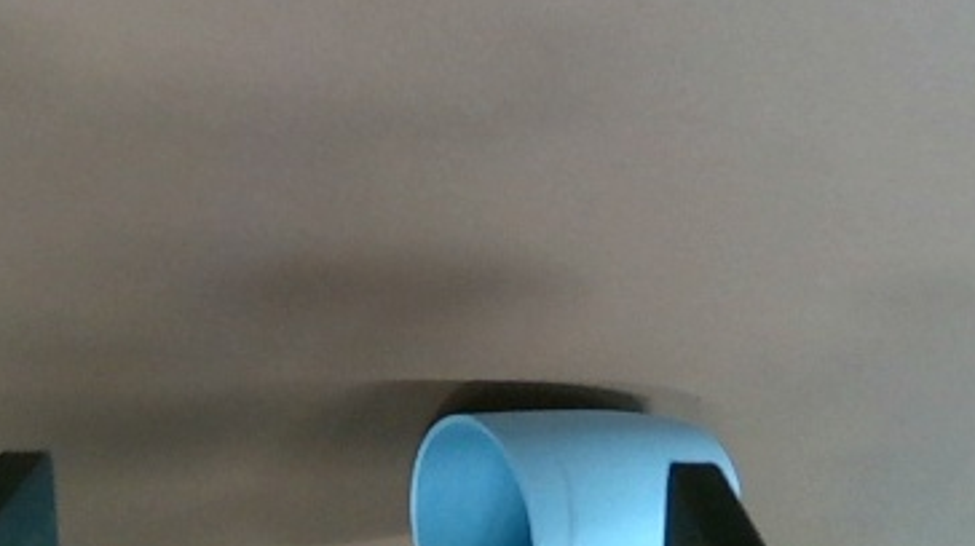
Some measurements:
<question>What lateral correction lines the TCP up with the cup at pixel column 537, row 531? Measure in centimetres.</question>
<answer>4.3 centimeters to the right to line up with the cup at pixel column 537, row 531.</answer>
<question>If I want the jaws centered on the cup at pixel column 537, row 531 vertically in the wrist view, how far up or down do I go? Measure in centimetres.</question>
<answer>Jog 7.3 centimeters down.</answer>
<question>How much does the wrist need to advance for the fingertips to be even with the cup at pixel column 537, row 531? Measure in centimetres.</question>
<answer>Looks like 14.3 centimeters.</answer>
